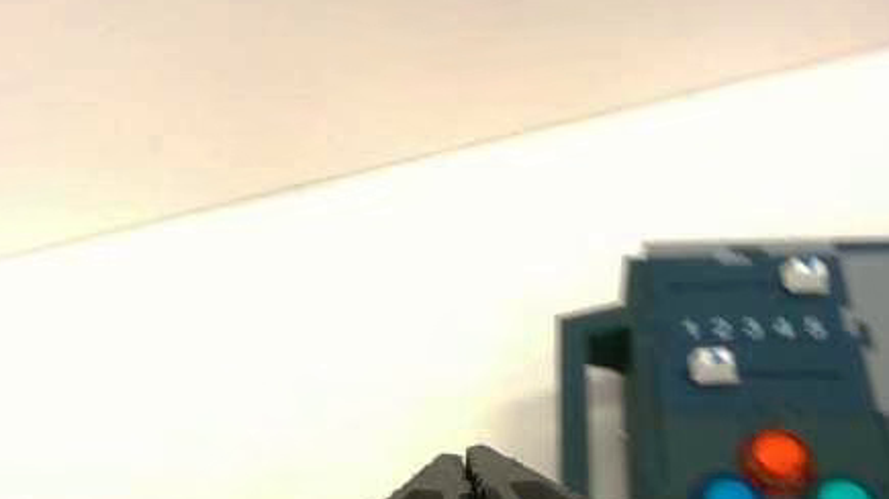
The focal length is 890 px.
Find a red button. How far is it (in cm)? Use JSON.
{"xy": [773, 455], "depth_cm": 39.1}
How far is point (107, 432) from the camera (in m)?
0.555
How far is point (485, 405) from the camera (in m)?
0.532
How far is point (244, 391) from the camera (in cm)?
56.1
